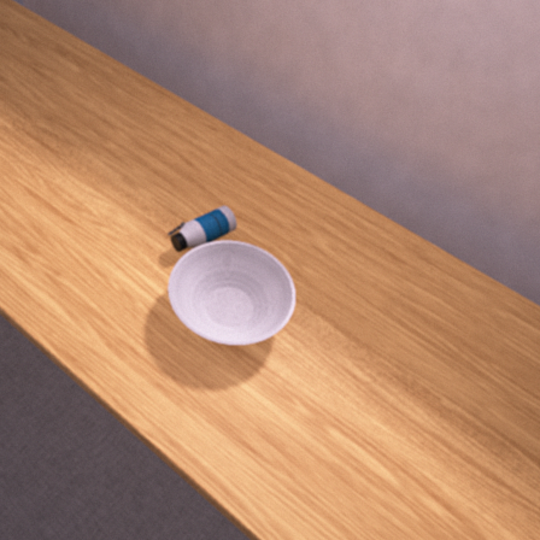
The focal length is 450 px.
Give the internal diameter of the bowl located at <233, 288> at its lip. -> approx. 17.6 cm
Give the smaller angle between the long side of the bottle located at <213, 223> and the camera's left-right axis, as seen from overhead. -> approx. 42 degrees
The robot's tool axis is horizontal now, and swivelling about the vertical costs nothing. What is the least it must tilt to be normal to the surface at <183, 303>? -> approx. 45 degrees
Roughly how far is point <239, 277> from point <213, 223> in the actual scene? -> approx. 10.1 cm
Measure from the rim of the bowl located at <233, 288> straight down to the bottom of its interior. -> approx. 4.8 cm
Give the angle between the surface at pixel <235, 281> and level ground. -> approx. 38 degrees
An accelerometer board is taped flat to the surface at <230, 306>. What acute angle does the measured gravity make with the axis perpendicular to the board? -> approx. 0 degrees
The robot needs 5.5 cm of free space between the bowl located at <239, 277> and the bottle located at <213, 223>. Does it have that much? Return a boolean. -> false
